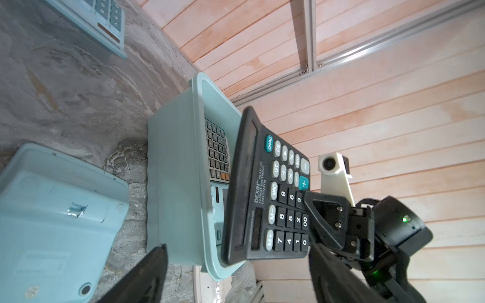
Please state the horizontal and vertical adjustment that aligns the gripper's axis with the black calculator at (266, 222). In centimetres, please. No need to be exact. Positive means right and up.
3, -4
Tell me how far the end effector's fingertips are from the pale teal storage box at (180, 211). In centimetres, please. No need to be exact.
16
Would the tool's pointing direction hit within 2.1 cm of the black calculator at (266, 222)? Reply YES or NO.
NO
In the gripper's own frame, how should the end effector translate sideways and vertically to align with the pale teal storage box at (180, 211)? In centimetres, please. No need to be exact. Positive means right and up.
-8, -8
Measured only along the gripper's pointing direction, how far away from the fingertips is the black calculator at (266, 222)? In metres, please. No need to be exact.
0.05
